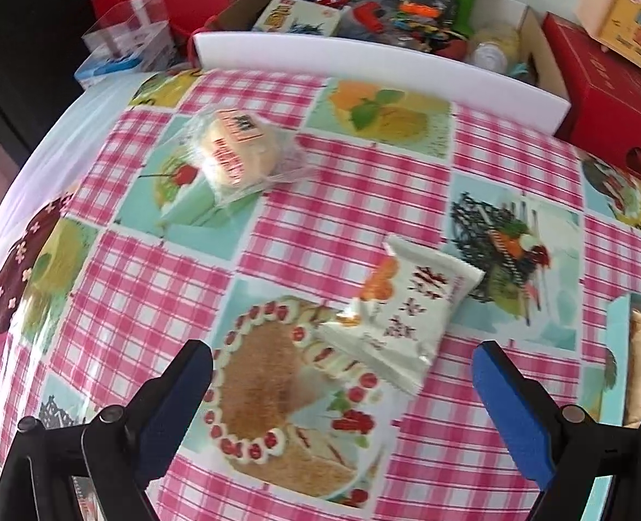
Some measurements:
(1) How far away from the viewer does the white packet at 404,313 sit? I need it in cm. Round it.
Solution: 18 cm
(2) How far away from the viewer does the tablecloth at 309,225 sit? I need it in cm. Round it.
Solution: 23 cm
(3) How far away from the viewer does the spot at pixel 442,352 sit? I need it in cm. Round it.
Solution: 19 cm
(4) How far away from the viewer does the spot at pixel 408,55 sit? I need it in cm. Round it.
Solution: 26 cm
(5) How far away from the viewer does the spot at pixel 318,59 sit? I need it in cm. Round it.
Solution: 29 cm
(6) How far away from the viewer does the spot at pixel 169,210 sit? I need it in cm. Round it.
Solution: 24 cm
